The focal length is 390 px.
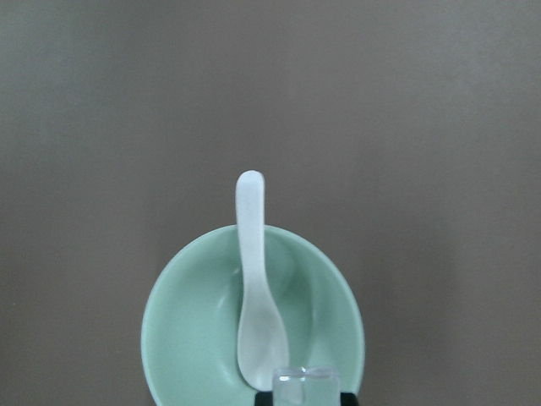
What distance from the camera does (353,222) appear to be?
28.7 cm

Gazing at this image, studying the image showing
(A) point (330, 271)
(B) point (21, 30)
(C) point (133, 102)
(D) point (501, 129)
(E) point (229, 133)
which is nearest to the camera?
(A) point (330, 271)

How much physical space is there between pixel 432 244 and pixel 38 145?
1.153 feet

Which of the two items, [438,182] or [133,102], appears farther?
[133,102]

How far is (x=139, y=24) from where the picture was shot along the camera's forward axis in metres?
0.37

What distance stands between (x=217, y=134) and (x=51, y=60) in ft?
0.65

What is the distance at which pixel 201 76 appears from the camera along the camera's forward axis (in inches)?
13.43

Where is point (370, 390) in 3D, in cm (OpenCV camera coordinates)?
(6.6, 12.6, 26.1)

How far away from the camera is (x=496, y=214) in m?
0.27

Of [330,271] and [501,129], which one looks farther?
[501,129]

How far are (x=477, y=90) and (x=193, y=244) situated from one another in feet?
0.76

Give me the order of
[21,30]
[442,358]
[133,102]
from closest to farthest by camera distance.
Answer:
1. [442,358]
2. [133,102]
3. [21,30]

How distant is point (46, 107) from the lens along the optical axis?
0.37 metres

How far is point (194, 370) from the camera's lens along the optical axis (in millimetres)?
257

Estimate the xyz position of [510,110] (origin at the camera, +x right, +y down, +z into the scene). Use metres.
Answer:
(0.172, -0.066, 0.280)

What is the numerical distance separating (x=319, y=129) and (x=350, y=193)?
0.06m

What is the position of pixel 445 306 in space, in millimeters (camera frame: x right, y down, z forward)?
(117, 70, 262)

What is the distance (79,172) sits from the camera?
347 millimetres

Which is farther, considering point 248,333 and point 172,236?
point 172,236

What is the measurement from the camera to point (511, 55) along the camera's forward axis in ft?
0.95

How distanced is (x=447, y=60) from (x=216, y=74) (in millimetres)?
186

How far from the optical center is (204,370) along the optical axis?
10.24 inches
